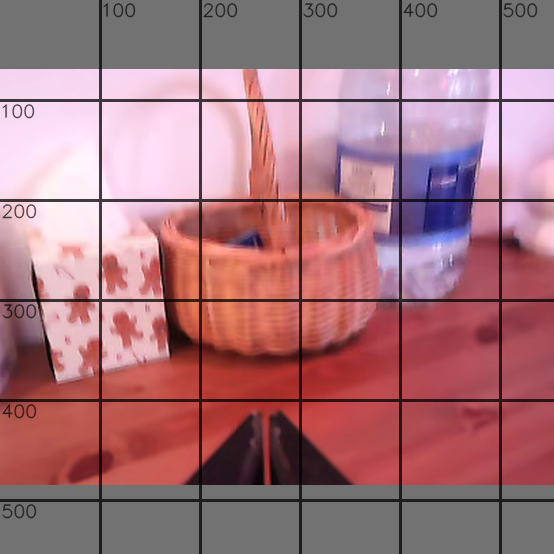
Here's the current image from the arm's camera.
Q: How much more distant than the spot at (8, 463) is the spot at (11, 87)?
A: Roughly 7.4 cm.
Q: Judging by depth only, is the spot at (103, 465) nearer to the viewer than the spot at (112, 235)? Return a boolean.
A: True
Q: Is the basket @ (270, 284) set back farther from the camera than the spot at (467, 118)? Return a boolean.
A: False
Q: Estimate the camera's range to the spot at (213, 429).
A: 50.9 cm or so.
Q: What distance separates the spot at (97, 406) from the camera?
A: The camera is 54.3 cm from the spot at (97, 406).
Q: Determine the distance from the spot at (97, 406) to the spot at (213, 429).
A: Approximately 11.5 cm.
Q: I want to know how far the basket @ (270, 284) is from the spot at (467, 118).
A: Around 27.6 cm, point to point.
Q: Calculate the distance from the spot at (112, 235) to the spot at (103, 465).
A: Close to 20.9 cm.
